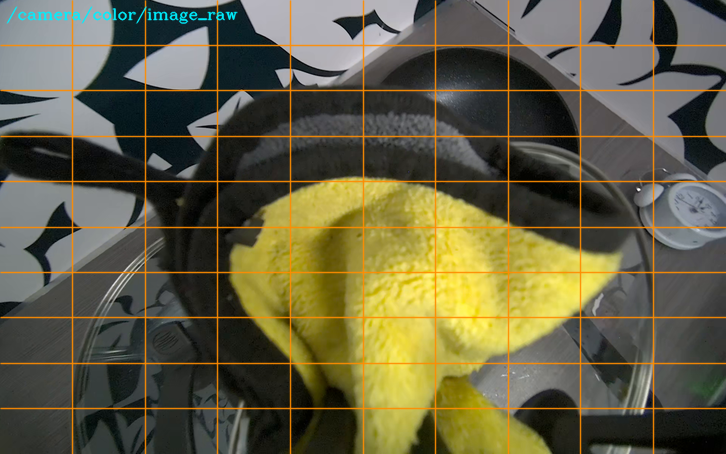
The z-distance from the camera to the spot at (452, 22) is 55.7cm.
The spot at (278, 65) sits 43.5cm from the camera.
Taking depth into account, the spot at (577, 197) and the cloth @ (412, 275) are 4.3cm apart.
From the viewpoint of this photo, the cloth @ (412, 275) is 5.9cm away.
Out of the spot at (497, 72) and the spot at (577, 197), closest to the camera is the spot at (577, 197).
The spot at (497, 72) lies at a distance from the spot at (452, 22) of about 23.5cm.
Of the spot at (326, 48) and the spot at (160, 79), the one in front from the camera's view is the spot at (160, 79).
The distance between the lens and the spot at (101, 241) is 43.4cm.
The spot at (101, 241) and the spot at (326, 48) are 50.7cm apart.
